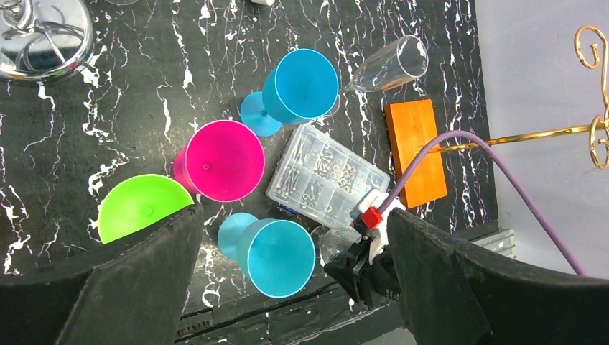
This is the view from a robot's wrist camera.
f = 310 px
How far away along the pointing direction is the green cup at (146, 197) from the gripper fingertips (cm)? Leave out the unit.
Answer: 8.6
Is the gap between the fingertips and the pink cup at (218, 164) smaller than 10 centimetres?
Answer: No
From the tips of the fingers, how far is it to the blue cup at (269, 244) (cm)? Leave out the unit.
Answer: 27.0
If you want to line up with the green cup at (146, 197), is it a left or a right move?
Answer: left
